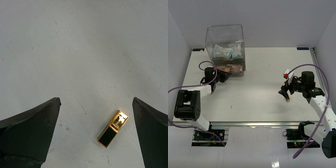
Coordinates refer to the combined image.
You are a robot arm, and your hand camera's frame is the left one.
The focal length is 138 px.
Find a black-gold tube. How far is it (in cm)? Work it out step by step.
Position in the image: (113, 128)
Edge pixels: (101, 144), (124, 112)
Span in pixels = √((124 − 101)² + (144 − 112)²) = 39 px
Physical span ≈ 7.5 cm
Distance = focal length × physical span ÷ span in pixels = 138 × 7.5 ÷ 39 = 26.5 cm
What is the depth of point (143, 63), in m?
0.31
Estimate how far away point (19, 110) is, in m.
0.28
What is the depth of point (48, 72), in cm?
29.3
